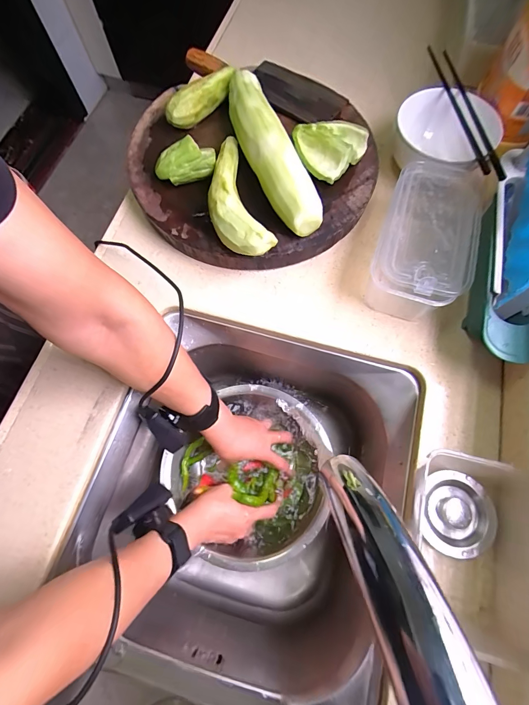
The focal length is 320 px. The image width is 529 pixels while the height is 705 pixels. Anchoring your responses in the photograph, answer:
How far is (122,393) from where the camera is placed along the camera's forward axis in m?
0.417

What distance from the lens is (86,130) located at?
1736 millimetres

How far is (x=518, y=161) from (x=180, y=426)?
1.899ft

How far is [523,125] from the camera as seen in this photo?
0.472m

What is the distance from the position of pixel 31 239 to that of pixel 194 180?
291 mm

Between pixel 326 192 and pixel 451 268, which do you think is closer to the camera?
pixel 451 268

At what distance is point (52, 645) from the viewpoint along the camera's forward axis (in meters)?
0.222

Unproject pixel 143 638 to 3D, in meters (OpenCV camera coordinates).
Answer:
(-0.136, 0.322, 0.362)

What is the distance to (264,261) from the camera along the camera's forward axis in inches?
17.76

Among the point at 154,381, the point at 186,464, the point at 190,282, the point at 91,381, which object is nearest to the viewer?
the point at 154,381

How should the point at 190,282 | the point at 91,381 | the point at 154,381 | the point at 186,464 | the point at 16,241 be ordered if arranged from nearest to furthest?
1. the point at 16,241
2. the point at 154,381
3. the point at 91,381
4. the point at 190,282
5. the point at 186,464

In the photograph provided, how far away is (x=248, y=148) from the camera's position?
43.4 cm

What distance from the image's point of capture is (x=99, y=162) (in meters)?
1.807

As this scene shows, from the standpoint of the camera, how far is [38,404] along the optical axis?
40.5cm

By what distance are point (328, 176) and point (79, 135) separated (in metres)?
1.919

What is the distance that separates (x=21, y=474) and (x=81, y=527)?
9.4cm

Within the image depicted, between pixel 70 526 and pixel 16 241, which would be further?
pixel 70 526

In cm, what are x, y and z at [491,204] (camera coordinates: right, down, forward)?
(31.8, -20.7, 45.0)

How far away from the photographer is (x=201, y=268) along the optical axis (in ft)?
1.547

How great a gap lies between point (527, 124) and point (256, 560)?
0.747 m

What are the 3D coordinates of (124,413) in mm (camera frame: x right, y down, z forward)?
(-182, 79, 417)

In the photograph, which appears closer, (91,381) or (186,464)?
(91,381)

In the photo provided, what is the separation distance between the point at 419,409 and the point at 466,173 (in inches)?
12.96
